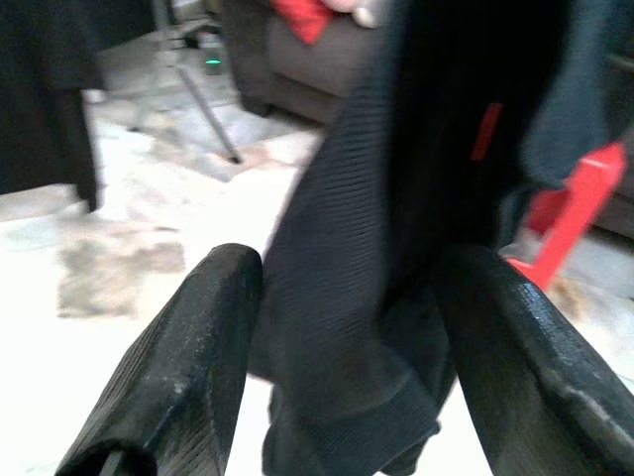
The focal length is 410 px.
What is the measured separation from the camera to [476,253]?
0.084m

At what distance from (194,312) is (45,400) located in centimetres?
91.5

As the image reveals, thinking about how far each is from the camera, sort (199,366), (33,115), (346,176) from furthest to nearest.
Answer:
(33,115), (346,176), (199,366)

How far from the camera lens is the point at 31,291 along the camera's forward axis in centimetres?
89.3

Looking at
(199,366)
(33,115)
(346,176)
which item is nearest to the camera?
(199,366)

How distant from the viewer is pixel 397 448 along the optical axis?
0.136 m

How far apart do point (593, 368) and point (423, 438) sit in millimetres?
100

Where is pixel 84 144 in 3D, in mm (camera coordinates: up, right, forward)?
(217, -546, 913)

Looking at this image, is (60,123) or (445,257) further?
(60,123)

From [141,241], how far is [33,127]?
0.342m

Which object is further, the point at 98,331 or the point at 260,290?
the point at 98,331

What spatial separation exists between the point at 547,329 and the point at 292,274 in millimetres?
50

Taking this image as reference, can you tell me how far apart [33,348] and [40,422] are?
0.159m

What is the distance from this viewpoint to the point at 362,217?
8.4cm

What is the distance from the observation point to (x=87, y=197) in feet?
3.291

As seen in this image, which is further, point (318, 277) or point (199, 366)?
point (318, 277)

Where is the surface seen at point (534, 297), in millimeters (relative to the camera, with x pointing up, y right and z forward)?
(-10, 38, 70)

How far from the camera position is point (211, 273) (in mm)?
78

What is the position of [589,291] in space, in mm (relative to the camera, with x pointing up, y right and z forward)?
(-147, 744, 1094)

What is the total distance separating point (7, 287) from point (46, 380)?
0.851 ft

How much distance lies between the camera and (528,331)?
6.2 cm

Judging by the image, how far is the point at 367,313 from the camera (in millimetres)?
91

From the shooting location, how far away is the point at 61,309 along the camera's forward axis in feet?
2.878
